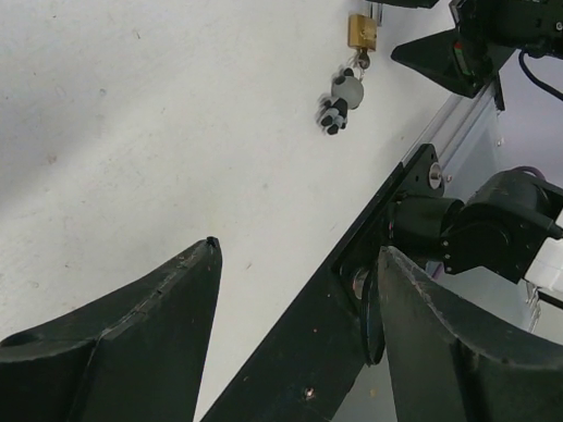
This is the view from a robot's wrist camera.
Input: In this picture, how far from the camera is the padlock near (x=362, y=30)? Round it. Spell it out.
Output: fifteen inches
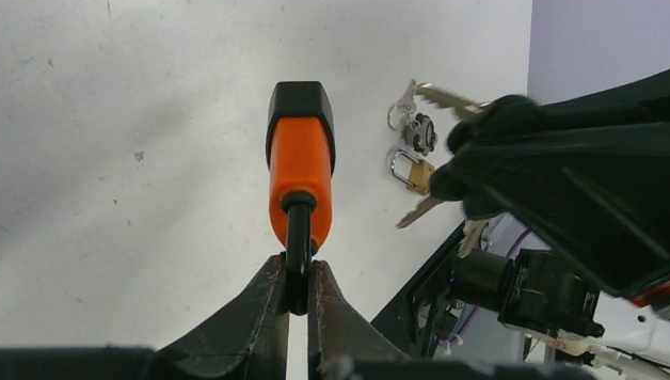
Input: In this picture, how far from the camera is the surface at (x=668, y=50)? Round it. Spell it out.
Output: twenty-three inches
